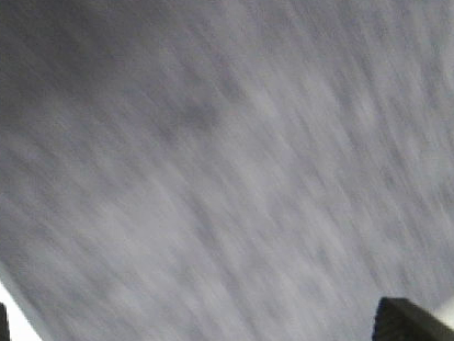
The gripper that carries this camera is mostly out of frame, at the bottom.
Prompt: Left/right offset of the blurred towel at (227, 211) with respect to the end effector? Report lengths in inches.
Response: Right: 0.8 inches

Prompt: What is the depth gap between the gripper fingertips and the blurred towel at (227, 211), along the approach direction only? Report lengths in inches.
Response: About 6.2 inches

